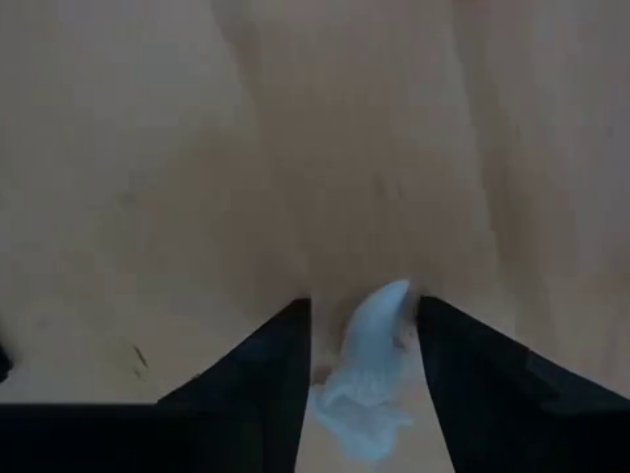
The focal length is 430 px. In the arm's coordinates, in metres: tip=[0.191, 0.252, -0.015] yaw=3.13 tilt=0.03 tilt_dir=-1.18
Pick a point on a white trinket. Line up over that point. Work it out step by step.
White trinket: pixel (368, 361)
Spot straight below the gripper: (369, 312)
Gap right in the picture ≈ -0.001 m
Gap up in the picture ≈ -0.009 m
Picture right, in the arm's axes = (cos(yaw), sin(yaw)) = (cos(3.13), sin(3.13)) = (-1.000, 0.012)
Picture up, in the arm's axes = (-sin(yaw), cos(yaw)) = (-0.012, -1.000)
Move = gap right × picture right + gap up × picture up = -0.001 × (-1.000, 0.012) + (-0.009) × (-0.012, -1.000) = (0.001, 0.009) m
New position = tip + move = (0.191, 0.252) + (0.001, 0.009) = (0.192, 0.261) m
Length of the move = √(0.001² + 0.009²) = 0.009 m
Already lined up (within 0.02 m)? 0.009 < 0.02, so yes
